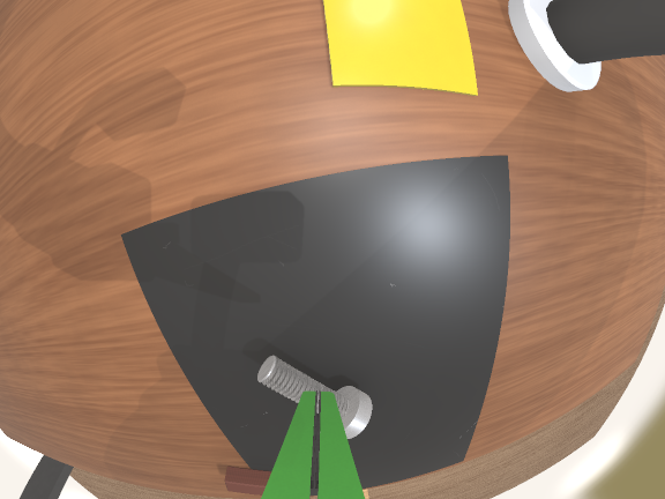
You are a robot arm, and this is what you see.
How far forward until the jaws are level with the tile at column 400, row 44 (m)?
0.046
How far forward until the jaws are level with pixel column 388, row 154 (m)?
0.058
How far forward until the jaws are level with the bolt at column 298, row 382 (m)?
0.047
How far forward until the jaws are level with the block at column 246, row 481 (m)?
0.071
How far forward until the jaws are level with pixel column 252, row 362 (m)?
0.069
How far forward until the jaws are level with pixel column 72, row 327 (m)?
0.055
